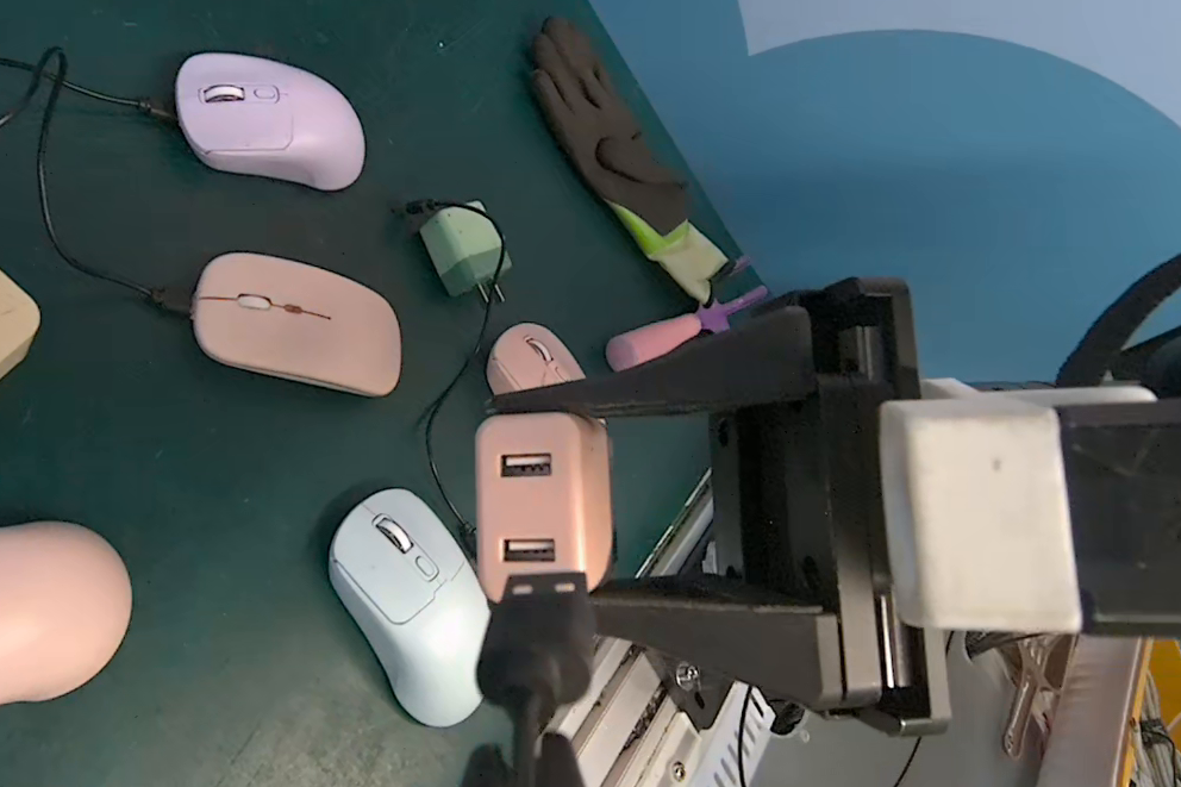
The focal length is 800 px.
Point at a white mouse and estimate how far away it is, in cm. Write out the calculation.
Pixel: (401, 572)
Endpoints: (361, 503), (476, 706)
Apparent span = √((476 - 361)² + (706 - 503)²) = 233 px
Actual span ≈ 10.3 cm
Depth = focal length × actual span / apparent span = 800 × 10.3 / 233 = 35.4 cm
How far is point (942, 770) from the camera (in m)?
0.64
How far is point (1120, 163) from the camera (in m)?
0.60
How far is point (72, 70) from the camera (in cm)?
37.9
